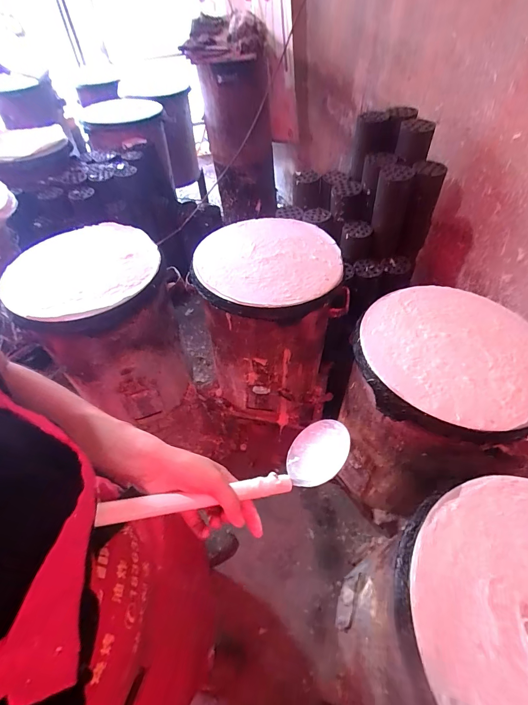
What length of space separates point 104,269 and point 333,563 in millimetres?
1138

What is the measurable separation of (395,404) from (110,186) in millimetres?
1400

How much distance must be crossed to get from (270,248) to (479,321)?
1.695 ft

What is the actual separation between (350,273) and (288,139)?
116.1cm

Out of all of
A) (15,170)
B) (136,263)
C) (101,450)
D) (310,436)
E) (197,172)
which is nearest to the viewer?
(101,450)

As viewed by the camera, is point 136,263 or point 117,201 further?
point 117,201

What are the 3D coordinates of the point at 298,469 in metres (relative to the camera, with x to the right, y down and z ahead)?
(0.047, 0.156, 0.455)

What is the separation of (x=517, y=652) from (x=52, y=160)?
1952 millimetres

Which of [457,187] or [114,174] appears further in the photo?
[114,174]

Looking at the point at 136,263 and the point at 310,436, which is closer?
the point at 310,436

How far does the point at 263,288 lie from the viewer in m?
0.790

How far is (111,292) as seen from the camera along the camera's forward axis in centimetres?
79.3

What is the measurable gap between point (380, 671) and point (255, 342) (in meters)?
0.646

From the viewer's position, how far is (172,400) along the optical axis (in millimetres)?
1115

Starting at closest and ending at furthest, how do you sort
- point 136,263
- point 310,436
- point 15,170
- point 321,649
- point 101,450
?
point 101,450 < point 310,436 < point 136,263 < point 321,649 < point 15,170

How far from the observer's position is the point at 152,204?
1.487 metres

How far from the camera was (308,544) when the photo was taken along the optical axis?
114.5 centimetres

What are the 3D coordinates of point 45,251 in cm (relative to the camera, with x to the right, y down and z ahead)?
(-56.1, -25.8, 87.2)

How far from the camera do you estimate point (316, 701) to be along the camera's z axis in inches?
35.84

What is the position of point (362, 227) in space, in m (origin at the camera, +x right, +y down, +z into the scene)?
(0.317, -0.404, 1.096)

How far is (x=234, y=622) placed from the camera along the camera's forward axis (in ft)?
3.437

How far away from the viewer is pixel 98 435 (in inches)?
14.02

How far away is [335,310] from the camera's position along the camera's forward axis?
0.882 meters
